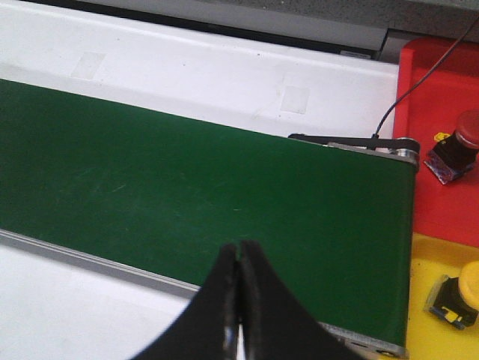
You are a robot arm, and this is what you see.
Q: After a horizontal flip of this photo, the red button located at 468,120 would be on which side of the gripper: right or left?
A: left
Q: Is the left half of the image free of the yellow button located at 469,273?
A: yes
